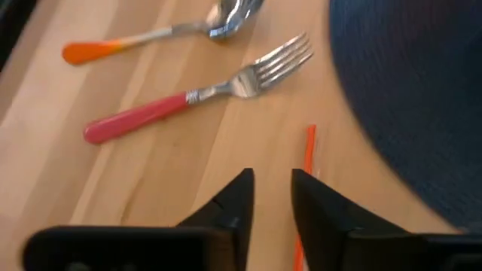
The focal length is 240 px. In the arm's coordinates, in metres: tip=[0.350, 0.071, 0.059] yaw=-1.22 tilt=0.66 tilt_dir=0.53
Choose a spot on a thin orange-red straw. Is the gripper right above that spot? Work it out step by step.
Thin orange-red straw: pixel (312, 128)
Going straight down, the gripper lands at: (271, 192)
Gap right in the picture ~ 0.032 m
Gap up in the picture ~ 0.047 m
Picture right, in the arm's axes = (cos(yaw), sin(yaw)) = (cos(-1.22), sin(-1.22)) = (0.344, -0.939)
Picture up, in the arm's axes = (-sin(yaw), cos(yaw)) = (0.939, 0.344)
Move = gap right * picture right + gap up * picture up = 0.032 * (0.344, -0.939) + 0.047 * (0.939, 0.344) = (0.055, -0.014) m
New position = tip + move = (0.350, 0.071) + (0.055, -0.014) = (0.405, 0.057) m
Distance to move = sqrt(0.055**2 + (-0.014)**2) = 0.057 m
Lined up (within 0.02 m)? 0.057 >= 0.02, so no
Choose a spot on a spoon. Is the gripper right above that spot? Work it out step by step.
Spoon: pixel (221, 15)
Going straight down, the gripper lands at: (271, 192)
Gap right in the picture ~ -0.035 m
Gap up in the picture ~ 0.146 m
Picture right, in the arm's axes = (cos(yaw), sin(yaw)) = (cos(-1.22), sin(-1.22)) = (0.344, -0.939)
Picture up, in the arm's axes = (-sin(yaw), cos(yaw)) = (0.939, 0.344)
Move = gap right * picture right + gap up * picture up = -0.035 * (0.344, -0.939) + 0.146 * (0.939, 0.344) = (0.125, 0.083) m
New position = tip + move = (0.350, 0.071) + (0.125, 0.083) = (0.475, 0.154) m
Distance to move = sqrt(0.125**2 + 0.083**2) = 0.150 m
Lined up (within 0.02 m)? 0.150 >= 0.02, so no
